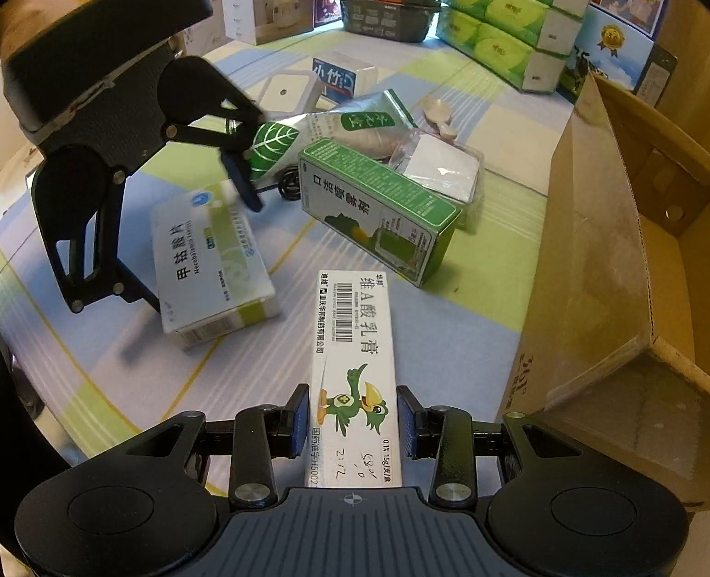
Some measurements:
<question>Measure how far the point at (199, 217) and the point at (576, 352) are from each other. (Unit: millimetres)</question>
<answer>240</answer>
<question>Which is at less depth: the point at (585, 366) or the point at (155, 193)?</question>
<answer>point at (585, 366)</answer>
<question>checking depth order, the point at (199, 217) or the point at (576, 352) nearer the camera?</question>
<answer>point at (576, 352)</answer>
<question>Quick sanity check: the point at (346, 177) more than 130 millimeters out from the camera?</question>
<answer>yes</answer>
<question>delta depth the point at (323, 38) vs the point at (259, 379), in millimetres?</question>
<answer>331</answer>
